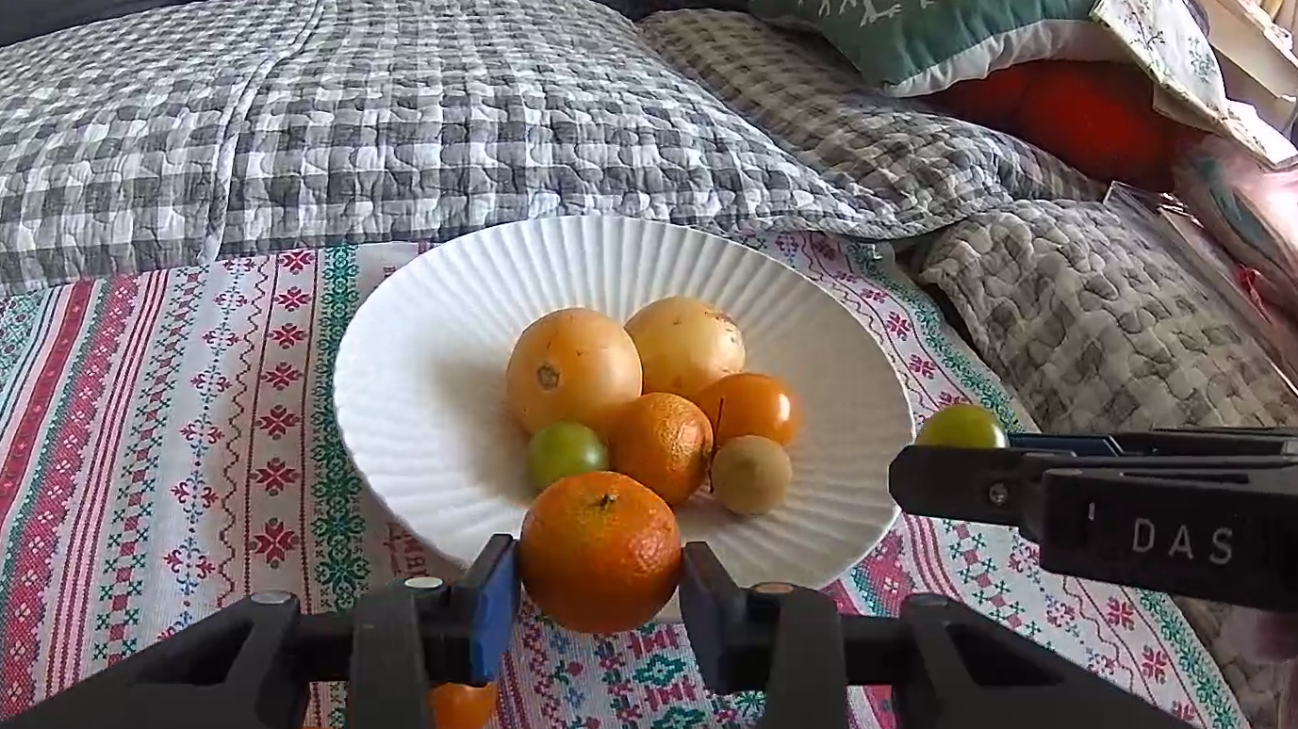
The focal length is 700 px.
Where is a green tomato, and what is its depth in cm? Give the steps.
Location: (564, 447)
Opposite edges: (527, 463), (602, 439)
Span in pixels = √((602 − 527)² + (463 − 439)²) = 79 px
Physical span ≈ 2.5 cm
Distance = focal length × physical span ÷ span in pixels = 700 × 2.5 ÷ 79 = 22.2 cm
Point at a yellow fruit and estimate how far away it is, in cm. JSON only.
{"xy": [690, 341], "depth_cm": 26.1}
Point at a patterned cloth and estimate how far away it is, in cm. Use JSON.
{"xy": [92, 464], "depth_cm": 22.7}
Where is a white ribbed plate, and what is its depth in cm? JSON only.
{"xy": [433, 439], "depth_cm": 23.5}
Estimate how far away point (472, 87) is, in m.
0.398
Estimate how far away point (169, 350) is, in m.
0.275
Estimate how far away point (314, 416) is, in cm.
26.0
